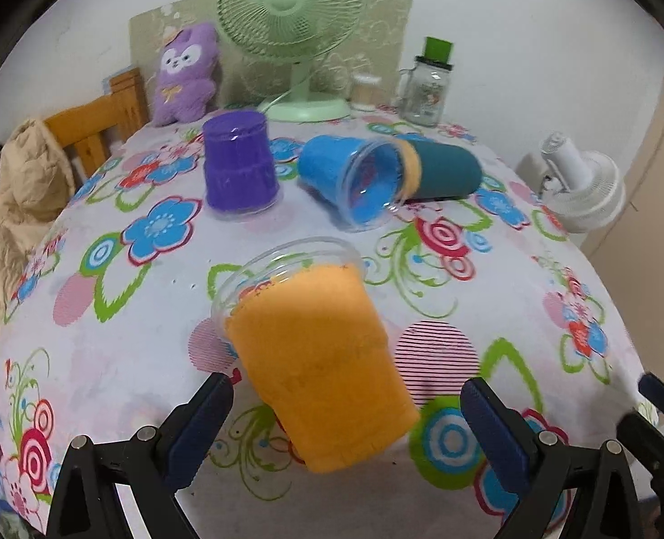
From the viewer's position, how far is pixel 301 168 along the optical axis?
0.239 m

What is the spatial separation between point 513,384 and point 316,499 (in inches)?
5.52

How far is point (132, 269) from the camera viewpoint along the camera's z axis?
7.30 inches

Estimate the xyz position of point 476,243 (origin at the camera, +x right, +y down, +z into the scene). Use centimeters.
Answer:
(13.4, -2.7, 23.4)

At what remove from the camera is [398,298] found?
0.184m

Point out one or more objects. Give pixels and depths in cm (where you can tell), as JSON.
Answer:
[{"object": "teal bottle", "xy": [441, 170], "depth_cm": 24.0}, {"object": "glass jar", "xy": [427, 89]}, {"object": "flowered tablecloth", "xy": [116, 351], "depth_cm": 13.8}, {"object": "orange cup", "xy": [319, 355], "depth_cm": 9.7}, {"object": "purple cup", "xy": [240, 161], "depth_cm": 19.7}, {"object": "plush toy", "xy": [186, 76]}]

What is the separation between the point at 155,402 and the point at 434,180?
28.1 centimetres

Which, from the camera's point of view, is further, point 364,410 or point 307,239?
point 307,239

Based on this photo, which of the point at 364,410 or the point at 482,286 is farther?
the point at 482,286

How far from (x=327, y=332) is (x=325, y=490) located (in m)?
0.082

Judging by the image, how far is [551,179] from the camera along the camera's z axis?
0.542 m

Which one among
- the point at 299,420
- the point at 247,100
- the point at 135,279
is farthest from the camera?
the point at 247,100

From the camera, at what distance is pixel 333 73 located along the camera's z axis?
0.494 meters

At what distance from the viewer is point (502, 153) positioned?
64.9cm

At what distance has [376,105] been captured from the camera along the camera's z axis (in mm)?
507

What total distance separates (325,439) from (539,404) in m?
0.150

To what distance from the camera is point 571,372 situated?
0.146 metres

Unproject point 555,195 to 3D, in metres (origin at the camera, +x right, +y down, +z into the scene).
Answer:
(0.605, -0.223, 0.559)
